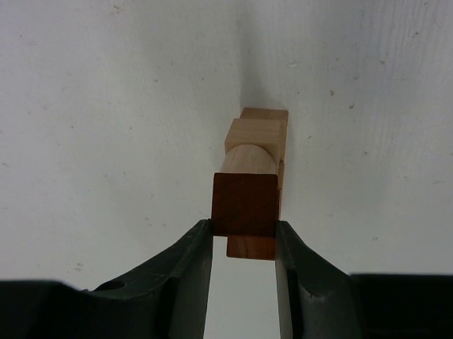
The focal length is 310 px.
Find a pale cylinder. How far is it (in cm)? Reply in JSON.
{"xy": [245, 158], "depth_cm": 16.4}
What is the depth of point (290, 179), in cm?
23.8
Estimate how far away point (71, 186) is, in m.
0.264
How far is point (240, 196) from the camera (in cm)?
14.8
